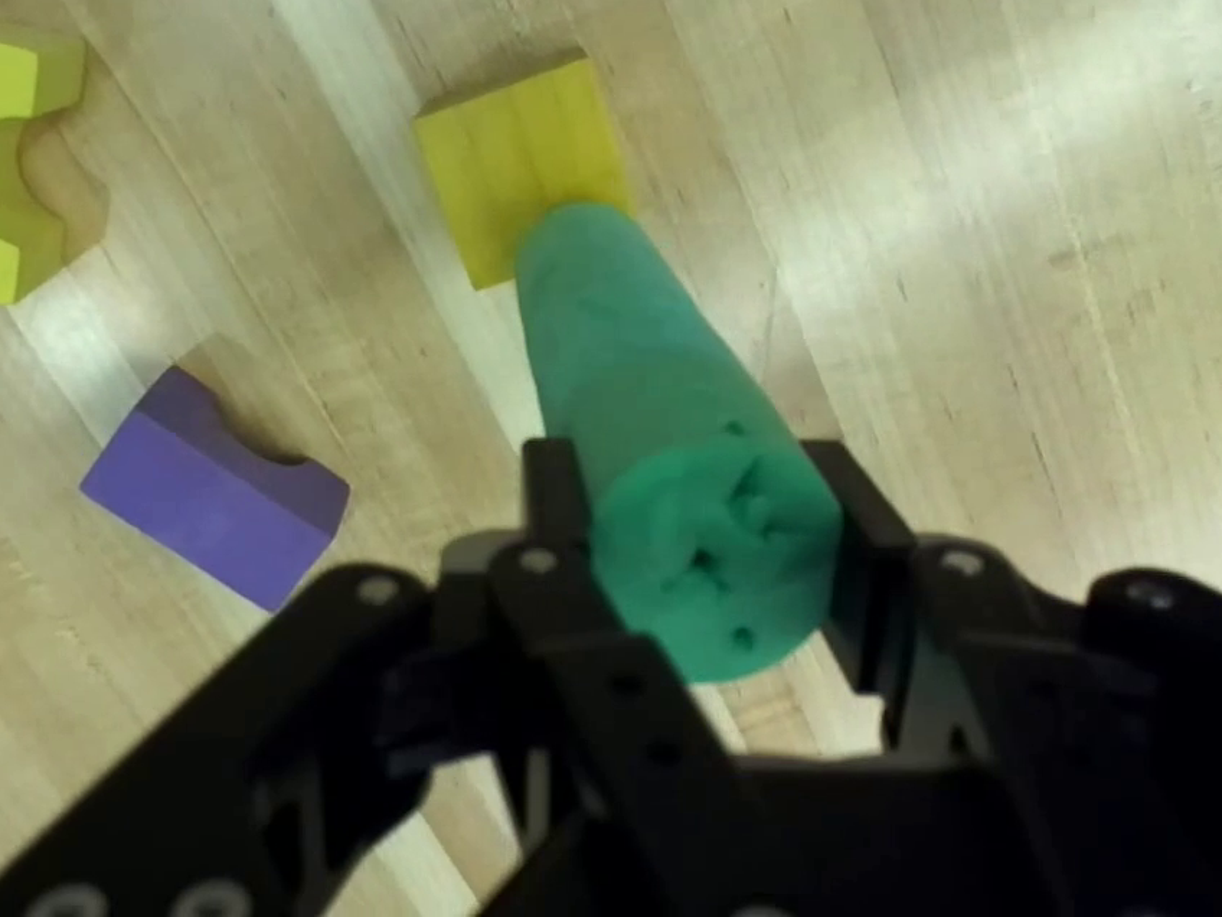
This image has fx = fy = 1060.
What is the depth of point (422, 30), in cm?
32.0
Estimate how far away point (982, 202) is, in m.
0.334
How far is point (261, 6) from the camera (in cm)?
31.9
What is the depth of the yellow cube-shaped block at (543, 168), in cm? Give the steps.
True size ≈ 4.9 cm
Endpoints: (442, 205), (615, 143)
Size in the image = √((615 - 442)² + (205 - 143)²) = 184 px
Depth = focal length · true size / size in the image = 1060 · 4.9 / 184 = 28.2 cm
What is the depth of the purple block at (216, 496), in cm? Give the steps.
True size ≈ 4.0 cm
Endpoints: (178, 553), (249, 449)
Size in the image = √((249 - 178)² + (553 - 449)²) = 126 px
Depth = focal length · true size / size in the image = 1060 · 4.0 / 126 = 33.7 cm
